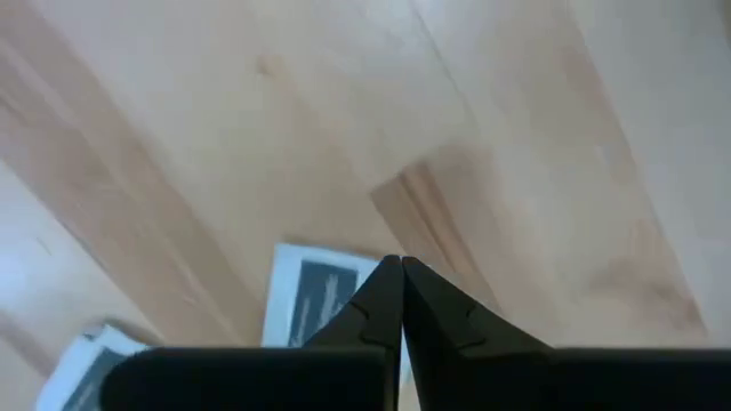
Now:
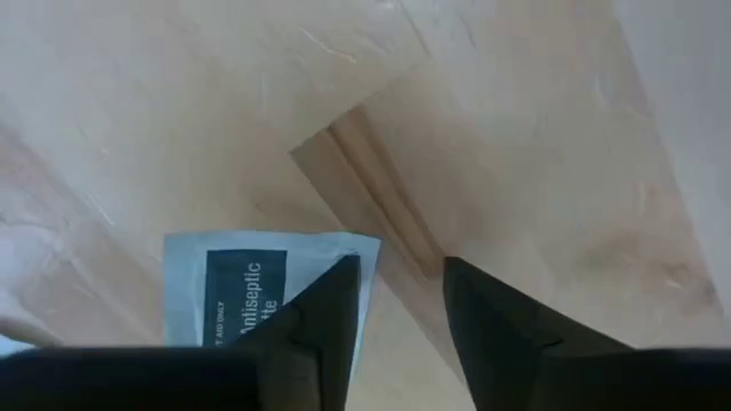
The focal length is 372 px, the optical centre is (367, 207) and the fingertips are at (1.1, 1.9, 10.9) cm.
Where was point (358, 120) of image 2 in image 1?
[422, 171]
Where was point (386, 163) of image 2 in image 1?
[441, 204]
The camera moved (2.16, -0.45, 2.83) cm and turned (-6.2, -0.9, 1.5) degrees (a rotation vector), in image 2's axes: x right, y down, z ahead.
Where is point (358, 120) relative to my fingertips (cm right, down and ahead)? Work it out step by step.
Match in image 1: (422, 171)
Lens distortion: small
With the camera's turn undone = (422, 171) rotated by (6.2, 0.9, -1.5) degrees = (427, 128)
Disparity in x = 427 - 358 = 69 px
Pixels from centre = 427 - 367 = 60 px
Depth = (focal length * move right - pixels from centre * move ahead) / disparity = (372 * 2.16 - 60 * 2.83) / 69 = (803.52 - 169.8) / 69 = 633.72 / 69 = 9.2 cm
Right of the camera = (x - centre x) * depth / focal length = (358 - 367) * 9.2 / 372 = -0.2 cm
Down from the camera = (y - centre y) * depth / focal length = (120 - 207) * 9.2 / 372 = -2.2 cm
Offset = (right, down, depth) - fingertips = (-0.2, -2.2, 9.2) - (1.1, 1.9, 10.9) = (-1.3, -4.1, -1.7) cm
Would closing now pinch that exact spot? no
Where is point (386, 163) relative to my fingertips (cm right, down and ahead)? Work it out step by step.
Match in image 1: (441, 204)
Lens distortion: small
With the camera's turn undone = (441, 204) rotated by (6.2, 0.9, -1.5) degrees = (447, 161)
Disparity in x = 447 - 386 = 61 px
Pixels from centre = 447 - 367 = 80 px
Depth = (focal length * move right - pixels from centre * move ahead) / disparity = (372 * 2.16 - 80 * 2.83) / 61 = (803.52 - 226.4) / 61 = 577.12 / 61 = 9.5 cm
Right of the camera = (x - centre x) * depth / focal length = (386 - 367) * 9.5 / 372 = 0.5 cm
Down from the camera = (y - centre y) * depth / focal length = (163 - 207) * 9.5 / 372 = -1.1 cm
Offset = (right, down, depth) - fingertips = (0.5, -1.1, 9.5) - (1.1, 1.9, 10.9) = (-0.6, -3.0, -1.4) cm
Would closing now pinch that exact spot? no
